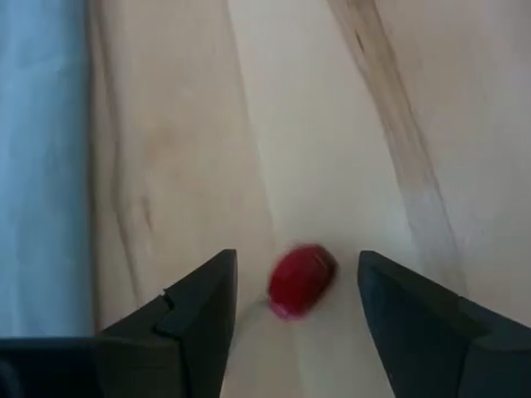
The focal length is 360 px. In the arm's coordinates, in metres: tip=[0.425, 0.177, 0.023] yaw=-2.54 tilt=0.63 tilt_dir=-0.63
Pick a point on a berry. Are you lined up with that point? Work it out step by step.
Berry: at (299, 281)
Going straight down, the gripper lands at: (299, 266)
Error right in the image ≈ 0.000 m
Error up in the image ≈ -0.005 m
Image right, in the arm's axes = (cos(yaw), sin(yaw)) = (cos(-2.54), sin(-2.54)) = (-0.824, -0.566)
Image up, in the arm's axes = (-sin(yaw), cos(yaw)) = (0.566, -0.824)
Move = error right · image right + error up · image up = 0.000 · (-0.824, -0.566) + (-0.005) · (0.566, -0.824) = (-0.003, 0.004) m
Target = tip + move = (0.425, 0.177) + (-0.003, 0.004) = (0.422, 0.181) m
Distance to move = √((-0.003)² + 0.004²) = 0.005 m
Lined up (within 0.02 m)? 0.005 < 0.02, so yes
